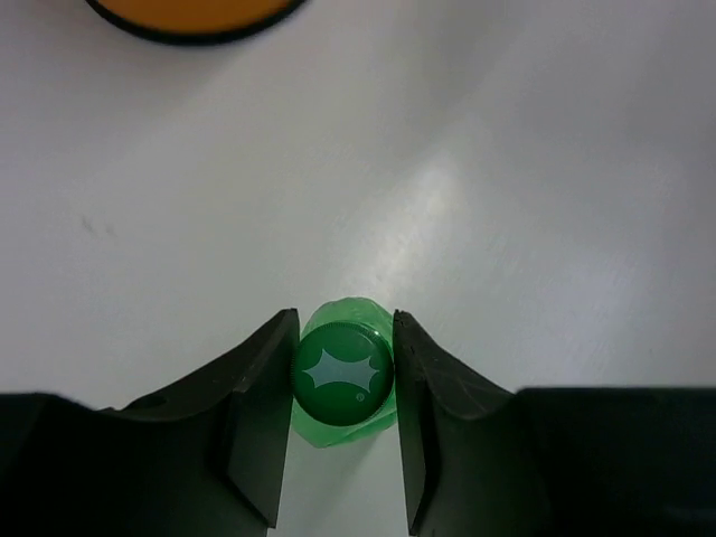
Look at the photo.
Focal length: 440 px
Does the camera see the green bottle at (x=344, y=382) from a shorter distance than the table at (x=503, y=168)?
yes
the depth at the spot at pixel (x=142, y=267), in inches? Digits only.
13
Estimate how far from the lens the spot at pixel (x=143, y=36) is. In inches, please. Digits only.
14
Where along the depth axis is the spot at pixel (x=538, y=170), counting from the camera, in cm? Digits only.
35
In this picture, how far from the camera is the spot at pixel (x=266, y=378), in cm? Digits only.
10
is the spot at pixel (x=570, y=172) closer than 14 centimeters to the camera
no
